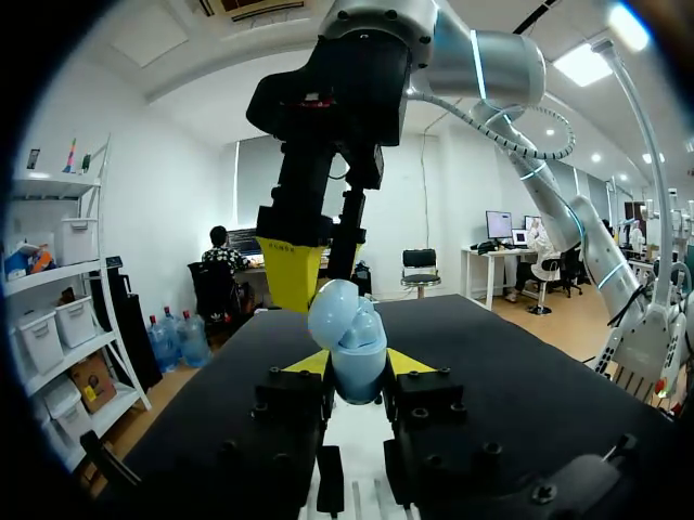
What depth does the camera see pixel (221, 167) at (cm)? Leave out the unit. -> 267.1
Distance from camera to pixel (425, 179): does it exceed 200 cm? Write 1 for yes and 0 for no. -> 1
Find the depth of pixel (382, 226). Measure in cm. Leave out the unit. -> 286.0
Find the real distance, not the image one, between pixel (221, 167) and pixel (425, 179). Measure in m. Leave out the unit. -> 2.908
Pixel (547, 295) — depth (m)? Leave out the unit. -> 2.356
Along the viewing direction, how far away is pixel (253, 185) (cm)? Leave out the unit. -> 272.5
